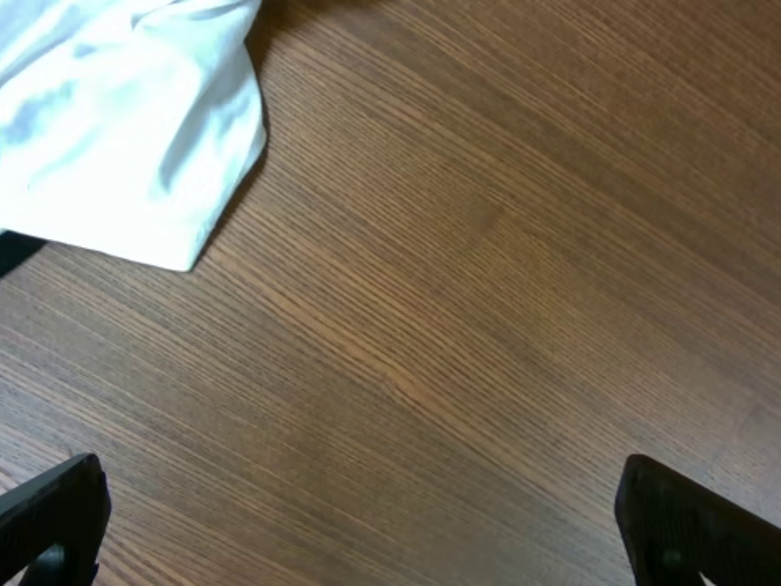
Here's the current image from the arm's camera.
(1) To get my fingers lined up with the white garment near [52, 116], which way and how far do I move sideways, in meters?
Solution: 0.114 meters to the left.
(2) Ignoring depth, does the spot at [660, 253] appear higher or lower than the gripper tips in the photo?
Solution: Higher.
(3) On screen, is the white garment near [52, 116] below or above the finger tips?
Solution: Above.
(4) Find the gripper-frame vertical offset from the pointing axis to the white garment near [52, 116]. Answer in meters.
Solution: 0.046 meters up.
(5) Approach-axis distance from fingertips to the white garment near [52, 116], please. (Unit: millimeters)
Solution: 129 millimeters.
